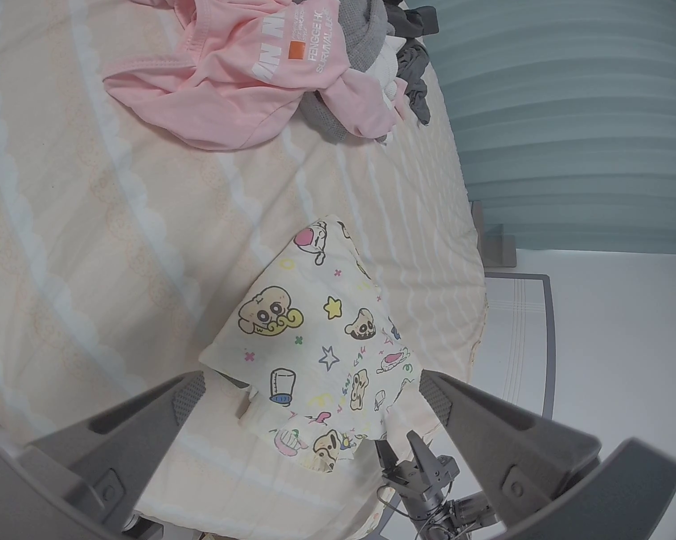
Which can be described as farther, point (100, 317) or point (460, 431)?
point (100, 317)

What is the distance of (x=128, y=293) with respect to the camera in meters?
0.113

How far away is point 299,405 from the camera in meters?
0.177

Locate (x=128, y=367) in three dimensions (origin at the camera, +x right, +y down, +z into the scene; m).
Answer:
(-0.139, 0.069, 0.111)

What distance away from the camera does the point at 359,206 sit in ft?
1.028

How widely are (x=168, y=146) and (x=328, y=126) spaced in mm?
167

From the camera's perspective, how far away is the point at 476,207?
4.602 ft

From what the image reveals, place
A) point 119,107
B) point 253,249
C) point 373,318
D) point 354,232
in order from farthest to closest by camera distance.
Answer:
1. point 354,232
2. point 373,318
3. point 253,249
4. point 119,107

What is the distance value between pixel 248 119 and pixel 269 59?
0.052 meters

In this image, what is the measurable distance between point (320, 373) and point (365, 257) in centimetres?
18.0

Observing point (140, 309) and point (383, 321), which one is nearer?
point (140, 309)

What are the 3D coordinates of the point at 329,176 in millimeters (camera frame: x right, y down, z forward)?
(-9, -111, 262)

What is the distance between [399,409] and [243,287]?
452mm

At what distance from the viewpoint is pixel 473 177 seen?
1.282 metres

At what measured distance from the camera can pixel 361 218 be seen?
316 millimetres

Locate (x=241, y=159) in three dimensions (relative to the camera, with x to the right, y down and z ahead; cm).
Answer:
(-8.2, -9.7, 17.6)

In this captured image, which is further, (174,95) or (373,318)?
(373,318)

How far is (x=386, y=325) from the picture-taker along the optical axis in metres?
0.288

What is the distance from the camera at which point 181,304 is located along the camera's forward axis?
14.3 centimetres

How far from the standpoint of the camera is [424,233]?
0.523 meters

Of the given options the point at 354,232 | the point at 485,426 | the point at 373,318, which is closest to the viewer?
the point at 485,426

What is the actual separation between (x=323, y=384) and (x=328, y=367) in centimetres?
1.6

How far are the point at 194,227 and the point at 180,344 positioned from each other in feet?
0.290
